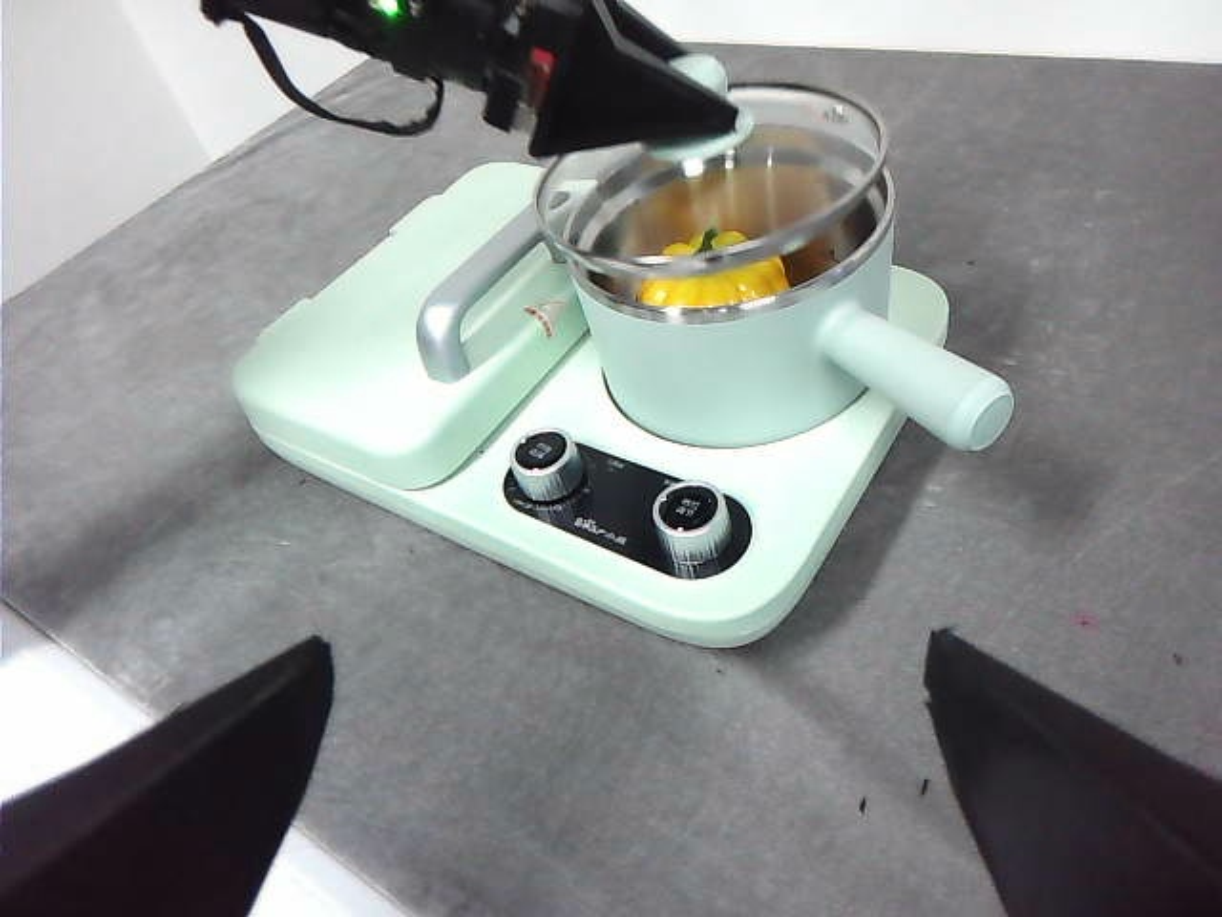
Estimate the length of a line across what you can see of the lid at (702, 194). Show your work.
Physical size ~ 15.3 cm
Edge pixels: (560, 251), (881, 123)
Apparent size = sqrt((881 - 560)**2 + (251 - 123)**2) = 346 px
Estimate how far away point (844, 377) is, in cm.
40.4
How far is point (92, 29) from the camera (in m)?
1.328
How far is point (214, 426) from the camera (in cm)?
61.0
